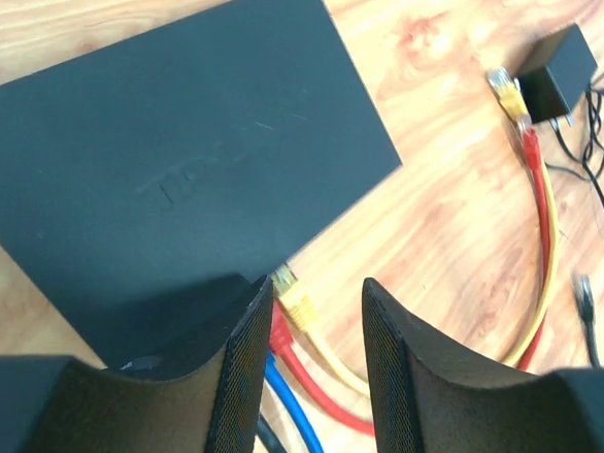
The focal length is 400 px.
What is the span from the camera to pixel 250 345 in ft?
0.336

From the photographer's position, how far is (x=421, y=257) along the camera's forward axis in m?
0.244

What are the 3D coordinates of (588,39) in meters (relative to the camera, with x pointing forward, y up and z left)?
(0.386, 0.185, -0.283)

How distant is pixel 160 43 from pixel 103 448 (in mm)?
139

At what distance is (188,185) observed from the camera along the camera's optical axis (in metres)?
0.147

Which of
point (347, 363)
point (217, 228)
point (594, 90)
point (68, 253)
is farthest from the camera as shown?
point (594, 90)

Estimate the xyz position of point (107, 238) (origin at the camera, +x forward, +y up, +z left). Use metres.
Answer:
(0.132, -0.004, 0.063)

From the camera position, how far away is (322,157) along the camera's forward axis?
0.585 ft

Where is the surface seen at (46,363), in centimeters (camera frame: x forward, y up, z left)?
(3.4, -1.2, 2.2)

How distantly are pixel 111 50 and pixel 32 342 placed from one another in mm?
103

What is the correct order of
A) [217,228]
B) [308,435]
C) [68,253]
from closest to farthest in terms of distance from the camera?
[68,253], [217,228], [308,435]

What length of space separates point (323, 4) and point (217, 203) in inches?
4.16

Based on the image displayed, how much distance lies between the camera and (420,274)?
24.3 centimetres

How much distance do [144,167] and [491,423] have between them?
12.8 cm

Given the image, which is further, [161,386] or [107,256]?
[107,256]

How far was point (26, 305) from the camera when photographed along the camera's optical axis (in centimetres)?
14.1

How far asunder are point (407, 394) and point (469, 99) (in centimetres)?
25.9

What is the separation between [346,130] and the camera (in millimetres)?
186

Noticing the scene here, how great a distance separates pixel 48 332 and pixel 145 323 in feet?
0.124

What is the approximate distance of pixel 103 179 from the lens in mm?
133

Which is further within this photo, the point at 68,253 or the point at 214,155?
the point at 214,155

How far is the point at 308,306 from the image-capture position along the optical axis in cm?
18.4

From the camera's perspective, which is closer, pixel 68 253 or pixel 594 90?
pixel 68 253
